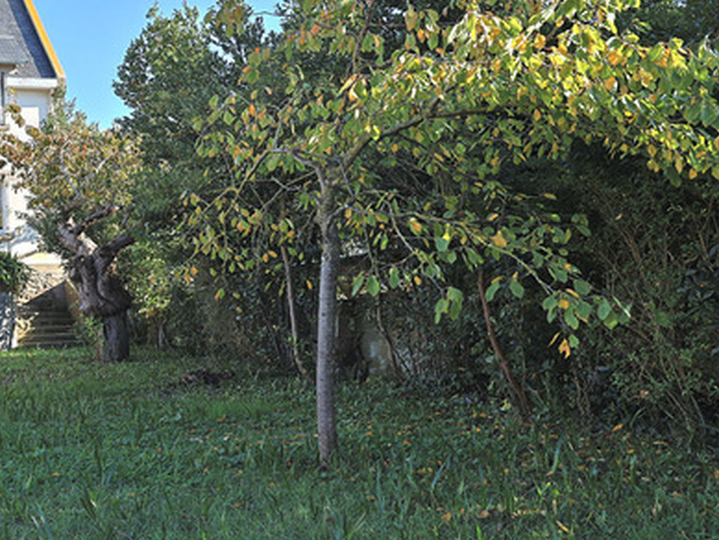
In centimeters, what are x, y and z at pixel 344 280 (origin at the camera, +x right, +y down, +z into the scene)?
(-19, 12, 1056)

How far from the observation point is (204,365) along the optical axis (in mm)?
13049

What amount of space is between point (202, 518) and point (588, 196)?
138 inches

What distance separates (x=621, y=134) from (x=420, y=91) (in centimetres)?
110

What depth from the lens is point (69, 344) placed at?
1983 cm

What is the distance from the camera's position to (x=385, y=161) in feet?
21.2

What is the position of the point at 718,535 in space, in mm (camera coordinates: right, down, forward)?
(1720, 1289, 4695)

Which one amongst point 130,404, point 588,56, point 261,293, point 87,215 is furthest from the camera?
point 87,215

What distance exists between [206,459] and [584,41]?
3.88 m

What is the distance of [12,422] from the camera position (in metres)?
8.07

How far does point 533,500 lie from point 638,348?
192 centimetres

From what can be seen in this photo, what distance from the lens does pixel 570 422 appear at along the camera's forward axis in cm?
743

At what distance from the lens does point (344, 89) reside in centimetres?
500

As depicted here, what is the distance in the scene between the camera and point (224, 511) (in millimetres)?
5077

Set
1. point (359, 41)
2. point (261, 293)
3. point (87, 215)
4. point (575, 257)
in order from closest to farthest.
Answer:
point (359, 41) < point (575, 257) < point (261, 293) < point (87, 215)

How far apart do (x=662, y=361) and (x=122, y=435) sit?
4.26 metres

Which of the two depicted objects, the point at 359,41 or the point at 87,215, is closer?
the point at 359,41

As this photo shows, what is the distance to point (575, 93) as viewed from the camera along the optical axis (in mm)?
4529

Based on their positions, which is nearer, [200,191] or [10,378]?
[200,191]

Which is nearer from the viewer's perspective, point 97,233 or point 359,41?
point 359,41

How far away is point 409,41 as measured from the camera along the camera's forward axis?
493cm

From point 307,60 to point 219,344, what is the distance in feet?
18.9

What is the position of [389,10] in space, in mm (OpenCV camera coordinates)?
(276, -2546, 8865)
